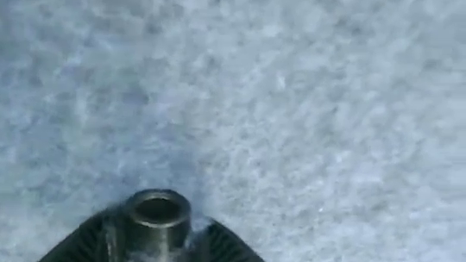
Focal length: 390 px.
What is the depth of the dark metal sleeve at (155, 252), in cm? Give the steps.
Actual size ≈ 1.7 cm
Edges: (126, 251), (185, 254)
Size in pixels = sqrt((185 - 126)^2 + (254 - 251)^2) = 59 px
Distance = focal length * actual size / size in pixels = 390 * 1.7 / 59 = 11.2 cm
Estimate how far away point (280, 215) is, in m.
0.12
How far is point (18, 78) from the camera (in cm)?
10.3
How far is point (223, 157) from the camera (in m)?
0.11
